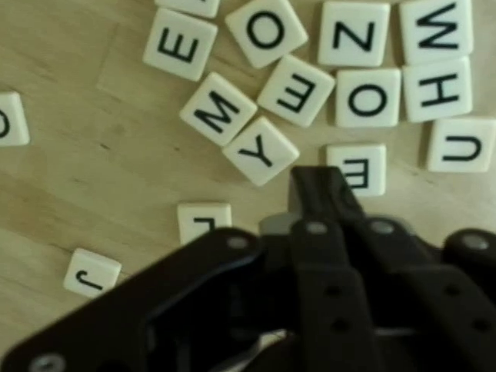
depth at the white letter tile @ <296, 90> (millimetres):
173
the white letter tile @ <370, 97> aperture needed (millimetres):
19
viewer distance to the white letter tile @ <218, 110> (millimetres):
179
